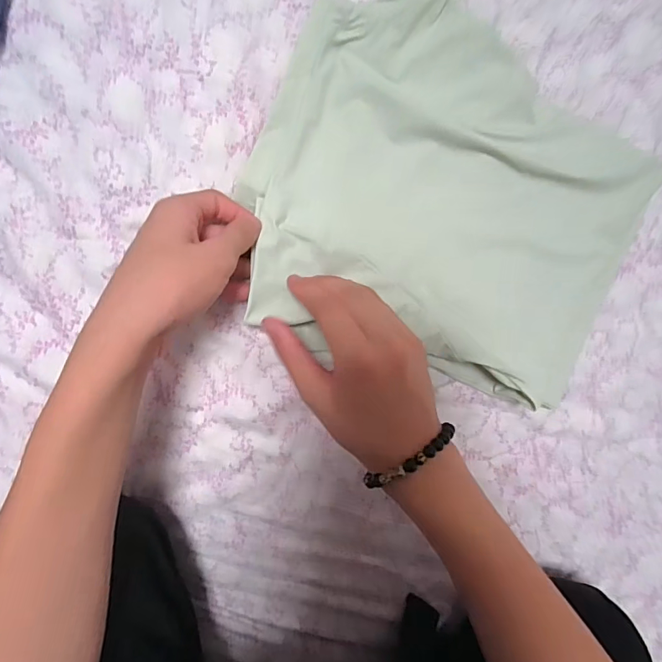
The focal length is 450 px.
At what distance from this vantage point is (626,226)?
34.1cm

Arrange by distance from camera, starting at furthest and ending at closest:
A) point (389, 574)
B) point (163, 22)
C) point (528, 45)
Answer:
point (389, 574), point (528, 45), point (163, 22)

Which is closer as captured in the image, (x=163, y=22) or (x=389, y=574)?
(x=163, y=22)

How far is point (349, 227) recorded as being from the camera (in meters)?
0.318

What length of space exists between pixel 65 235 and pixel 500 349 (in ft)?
1.058

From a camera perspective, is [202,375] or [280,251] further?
[202,375]

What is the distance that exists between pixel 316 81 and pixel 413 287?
158mm

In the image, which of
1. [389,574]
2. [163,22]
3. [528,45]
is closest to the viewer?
[163,22]

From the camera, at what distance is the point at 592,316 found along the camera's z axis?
1.162 ft

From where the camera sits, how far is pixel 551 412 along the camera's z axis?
370 millimetres

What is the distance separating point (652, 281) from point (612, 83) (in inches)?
6.14

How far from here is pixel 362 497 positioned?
37.1cm

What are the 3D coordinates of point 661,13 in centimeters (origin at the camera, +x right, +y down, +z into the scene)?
(25.3, -24.4, 33.6)

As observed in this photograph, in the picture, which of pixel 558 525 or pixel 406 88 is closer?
pixel 406 88

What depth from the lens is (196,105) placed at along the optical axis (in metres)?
0.302

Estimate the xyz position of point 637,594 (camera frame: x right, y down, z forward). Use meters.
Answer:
(0.274, 0.235, 0.410)

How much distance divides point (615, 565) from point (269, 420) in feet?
1.108

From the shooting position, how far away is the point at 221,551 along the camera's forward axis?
1.211 ft

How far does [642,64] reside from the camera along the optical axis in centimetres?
33.5

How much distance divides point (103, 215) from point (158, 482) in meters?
0.207

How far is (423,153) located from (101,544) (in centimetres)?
31.4

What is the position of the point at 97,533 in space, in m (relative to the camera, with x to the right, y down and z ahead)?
(-0.117, 0.101, 0.227)

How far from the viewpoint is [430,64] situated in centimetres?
30.5
